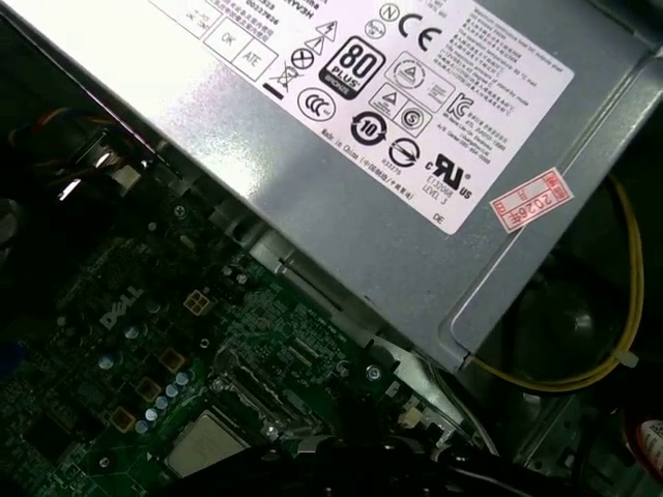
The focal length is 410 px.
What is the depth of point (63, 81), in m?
0.142
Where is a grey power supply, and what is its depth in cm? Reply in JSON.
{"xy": [311, 198], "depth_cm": 7.7}
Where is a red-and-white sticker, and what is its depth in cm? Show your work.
Position in the image: (530, 208)
Edges: (499, 218), (564, 181)
Size in the image = √((564 - 499)² + (218 - 181)²) = 75 px
Physical size ≈ 1.5 cm
Distance = focal length · physical size / size in the image = 410 · 1.5 / 75 = 8.2 cm
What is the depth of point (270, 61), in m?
0.081
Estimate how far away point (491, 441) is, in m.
0.201
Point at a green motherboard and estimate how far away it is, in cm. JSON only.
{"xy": [93, 362], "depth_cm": 21.0}
